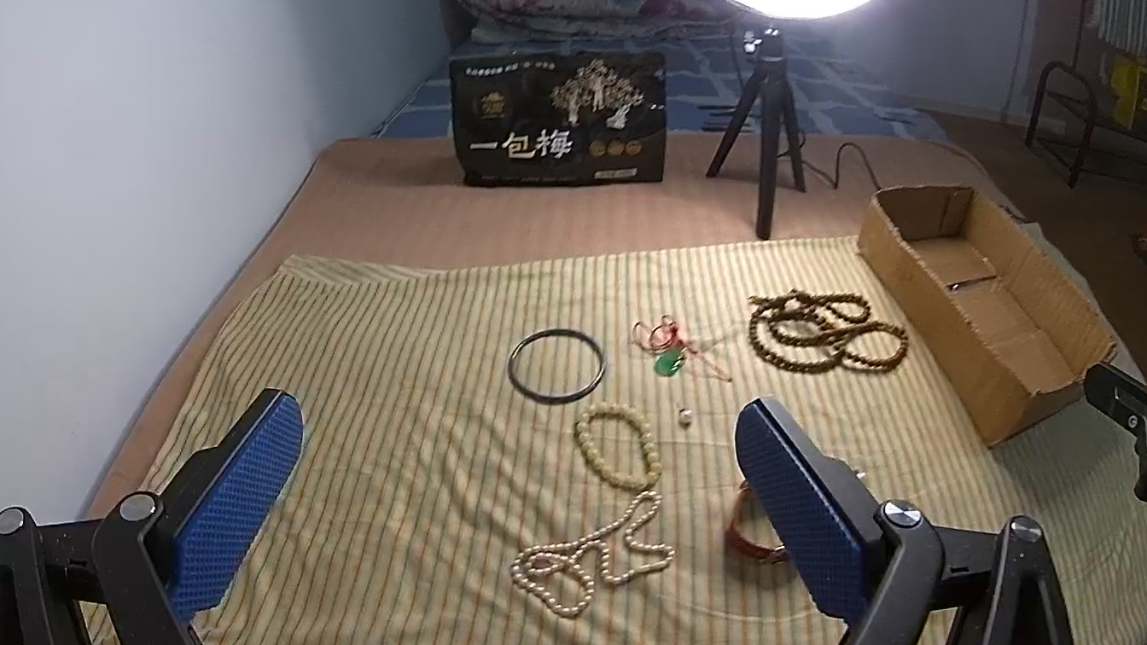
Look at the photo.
Suppose a robot drags the striped cloth at (371, 605) a little to the right. Relative to the image, is that away from the centre or toward the centre? toward the centre
If I add a logo on one half, which half makes it overlap the part of the striped cloth at (371, 605), right or left? left
